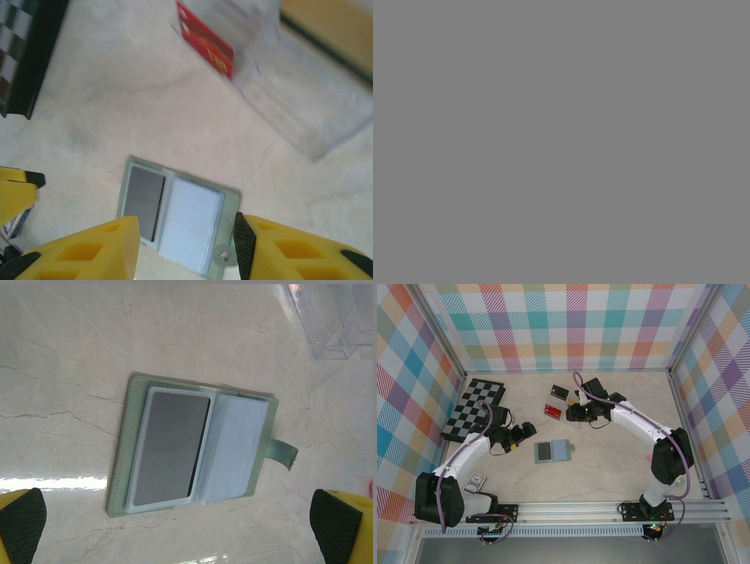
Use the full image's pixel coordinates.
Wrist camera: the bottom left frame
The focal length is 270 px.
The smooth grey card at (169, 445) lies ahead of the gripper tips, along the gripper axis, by 4 inches.
